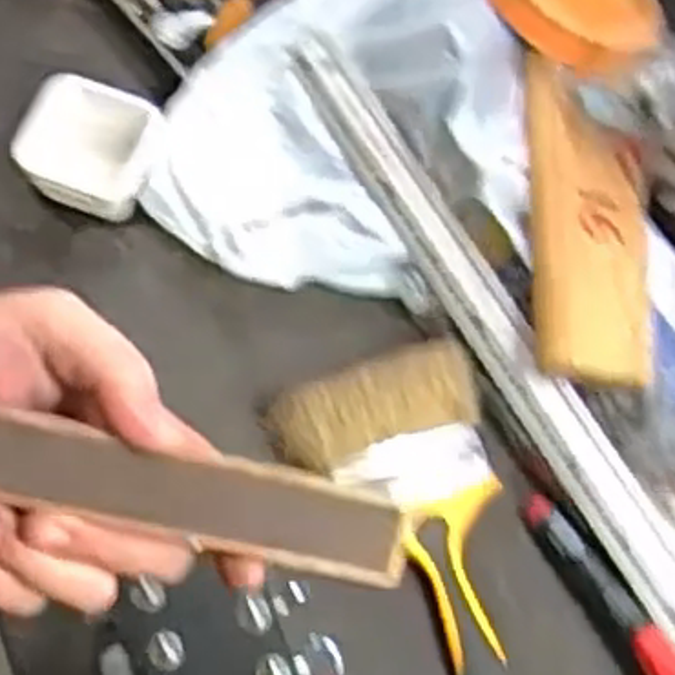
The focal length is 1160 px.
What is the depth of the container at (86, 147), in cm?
72.7
